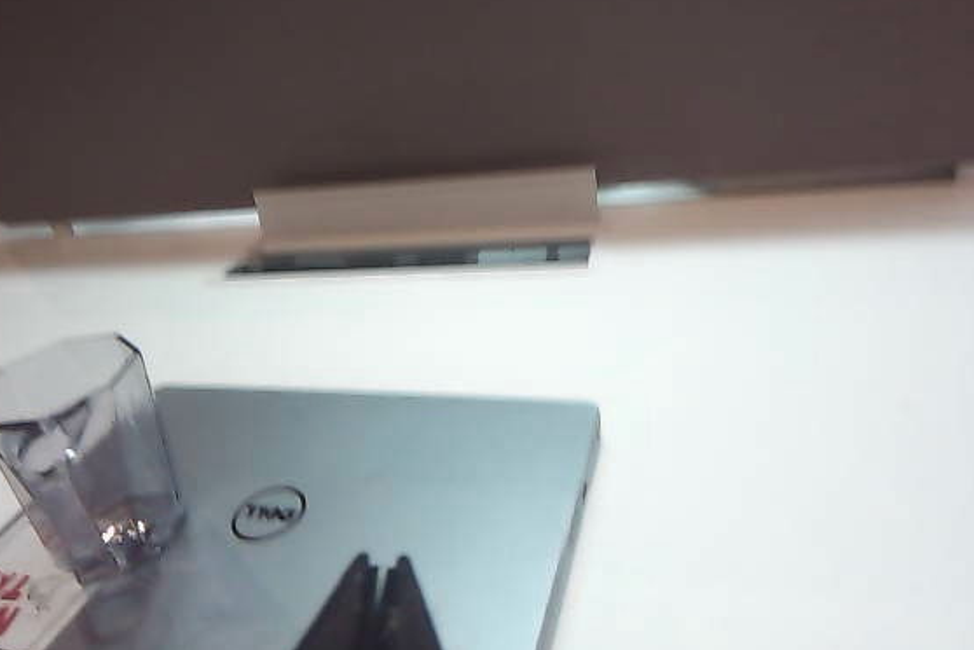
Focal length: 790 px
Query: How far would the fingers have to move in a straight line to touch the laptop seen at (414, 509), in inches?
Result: 12.9
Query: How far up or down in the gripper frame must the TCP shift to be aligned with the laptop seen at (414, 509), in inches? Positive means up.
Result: -9.3
